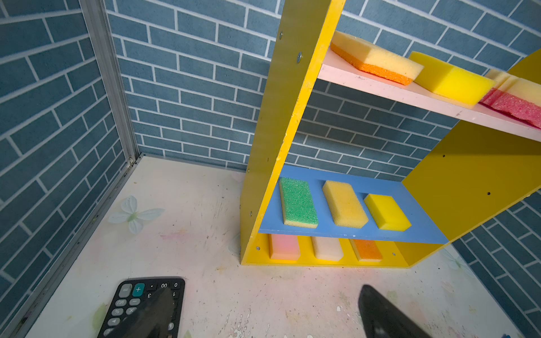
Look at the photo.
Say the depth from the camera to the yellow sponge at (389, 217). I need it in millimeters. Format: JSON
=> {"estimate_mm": 433}
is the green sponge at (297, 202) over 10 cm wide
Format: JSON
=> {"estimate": false}
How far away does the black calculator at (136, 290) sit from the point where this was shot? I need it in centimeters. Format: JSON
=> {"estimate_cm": 36}
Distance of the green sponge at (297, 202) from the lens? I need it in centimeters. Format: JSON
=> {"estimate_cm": 41}
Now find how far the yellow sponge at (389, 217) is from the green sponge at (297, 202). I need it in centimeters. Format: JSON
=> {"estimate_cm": 22}
